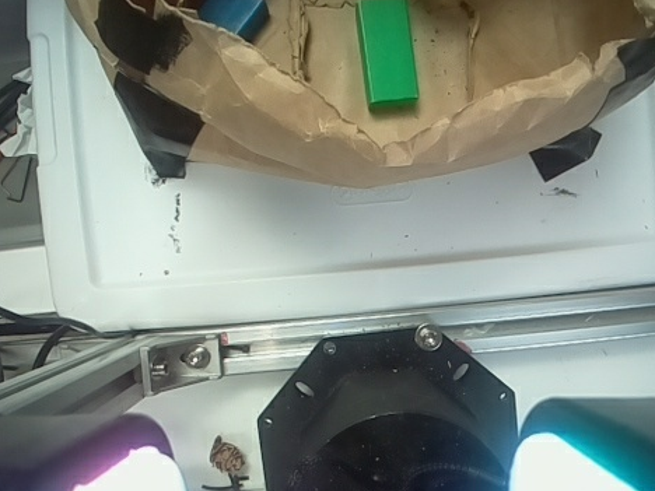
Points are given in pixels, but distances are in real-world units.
Q1. Distance between the spot at (136, 300) and the spot at (377, 53) please
A1. It comes to 20.7 centimeters.

Q2. Find the distance between the spot at (51, 134) and the spot at (164, 197).
A2. Estimated: 8.4 centimeters.

Q3. Distance of the spot at (53, 178) from the lens?
A3. 28.9 centimeters or so.

Q4. Quick one: depth of the spot at (66, 155)?
A4. Looks like 28.9 centimeters.

Q5. what is distance between the spot at (276, 200) and the spot at (66, 155)
A5. Looks like 13.6 centimeters.

Q6. Depth estimate for the spot at (276, 200), please.
A6. Close to 28.8 centimeters.

Q7. Please tell me the depth of the spot at (136, 300) as seen from the camera.
A7. Estimated at 28.4 centimeters.

